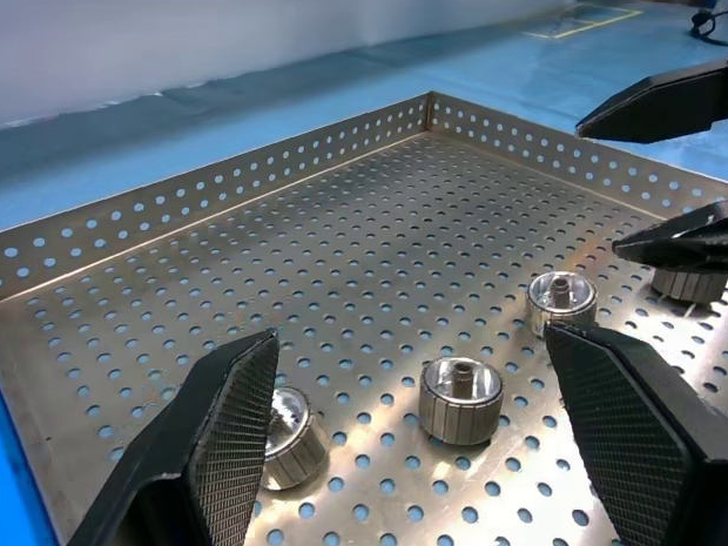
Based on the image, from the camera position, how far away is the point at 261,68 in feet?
2.02

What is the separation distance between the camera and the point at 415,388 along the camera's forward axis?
0.708ft

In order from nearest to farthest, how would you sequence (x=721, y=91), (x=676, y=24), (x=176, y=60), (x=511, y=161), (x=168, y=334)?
(x=721, y=91) < (x=168, y=334) < (x=511, y=161) < (x=176, y=60) < (x=676, y=24)

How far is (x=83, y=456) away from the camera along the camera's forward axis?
18.6cm

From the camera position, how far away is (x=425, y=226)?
31.6 centimetres

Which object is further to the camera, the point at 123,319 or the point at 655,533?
the point at 123,319

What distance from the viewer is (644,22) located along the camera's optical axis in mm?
906

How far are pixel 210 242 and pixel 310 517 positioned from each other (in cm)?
18.5

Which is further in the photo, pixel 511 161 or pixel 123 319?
pixel 511 161

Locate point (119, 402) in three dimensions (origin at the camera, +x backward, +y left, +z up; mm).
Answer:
(-205, 109, -58)

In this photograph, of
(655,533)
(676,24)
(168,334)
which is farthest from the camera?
(676,24)

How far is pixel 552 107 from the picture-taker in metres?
0.52

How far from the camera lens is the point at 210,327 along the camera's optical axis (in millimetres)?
243

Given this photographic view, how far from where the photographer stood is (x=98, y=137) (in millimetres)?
431

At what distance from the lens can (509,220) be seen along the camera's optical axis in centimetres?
32.4

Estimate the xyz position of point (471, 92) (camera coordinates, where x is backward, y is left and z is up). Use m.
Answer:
(-0.553, -0.129, 0.217)

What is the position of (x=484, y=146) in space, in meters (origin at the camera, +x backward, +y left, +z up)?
(-0.411, -0.107, 0.113)

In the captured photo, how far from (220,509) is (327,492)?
121mm

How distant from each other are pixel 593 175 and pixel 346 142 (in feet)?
0.66

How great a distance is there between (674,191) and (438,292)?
20.3 cm

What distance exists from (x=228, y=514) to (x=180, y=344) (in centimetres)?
17.9

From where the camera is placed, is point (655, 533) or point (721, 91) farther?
point (721, 91)
